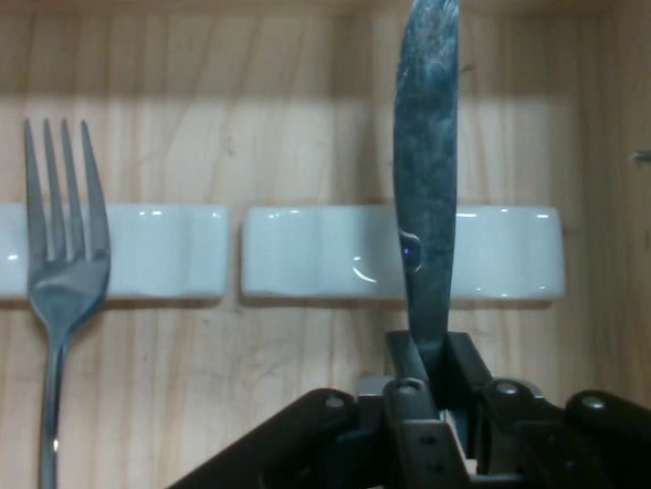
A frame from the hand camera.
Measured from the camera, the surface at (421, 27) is 7 inches away.
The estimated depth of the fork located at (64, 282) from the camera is 9 inches.
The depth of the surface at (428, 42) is 7 inches.
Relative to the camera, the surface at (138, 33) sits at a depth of 10 inches.
